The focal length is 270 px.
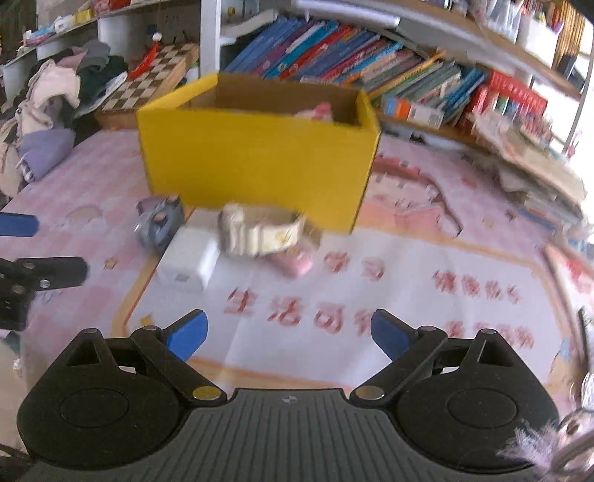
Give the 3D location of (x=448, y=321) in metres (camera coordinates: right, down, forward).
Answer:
(0.153, 0.071, 0.225)

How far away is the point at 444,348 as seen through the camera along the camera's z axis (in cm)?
7.1

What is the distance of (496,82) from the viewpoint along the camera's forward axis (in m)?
0.460

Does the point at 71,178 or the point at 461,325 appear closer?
the point at 461,325

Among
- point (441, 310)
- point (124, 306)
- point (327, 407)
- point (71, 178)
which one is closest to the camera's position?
point (327, 407)

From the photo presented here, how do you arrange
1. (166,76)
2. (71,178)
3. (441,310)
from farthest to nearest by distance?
(166,76), (71,178), (441,310)

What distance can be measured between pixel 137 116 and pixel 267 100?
22.7cm

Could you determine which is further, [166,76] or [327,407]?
[166,76]

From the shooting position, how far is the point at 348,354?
7.82 inches

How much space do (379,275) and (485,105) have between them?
0.621 metres

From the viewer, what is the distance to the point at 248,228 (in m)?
0.226

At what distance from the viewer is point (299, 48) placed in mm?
525

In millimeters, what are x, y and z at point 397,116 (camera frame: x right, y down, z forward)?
(245, -289, 536)

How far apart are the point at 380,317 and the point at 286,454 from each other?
0.320ft

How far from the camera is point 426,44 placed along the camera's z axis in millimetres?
530

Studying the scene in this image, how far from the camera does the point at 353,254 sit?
0.276 m

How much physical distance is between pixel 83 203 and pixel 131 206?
85mm

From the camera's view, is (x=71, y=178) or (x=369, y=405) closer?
(x=369, y=405)

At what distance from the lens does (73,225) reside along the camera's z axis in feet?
0.878

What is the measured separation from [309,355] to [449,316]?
144mm

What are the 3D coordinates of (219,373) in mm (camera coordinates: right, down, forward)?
(-48, 91, 179)

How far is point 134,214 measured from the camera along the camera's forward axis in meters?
0.290

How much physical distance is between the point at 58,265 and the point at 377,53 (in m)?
0.677
